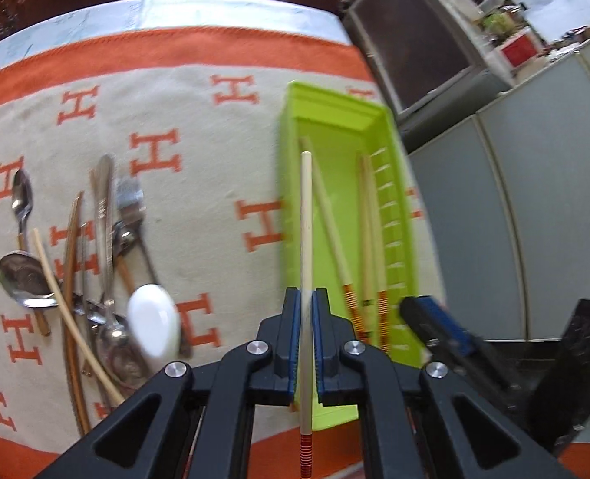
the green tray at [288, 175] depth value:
21.3 cm
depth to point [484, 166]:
47.7 cm
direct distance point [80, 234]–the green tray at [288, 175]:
18.6 cm
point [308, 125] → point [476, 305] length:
58.5 cm
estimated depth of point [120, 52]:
19.8 cm
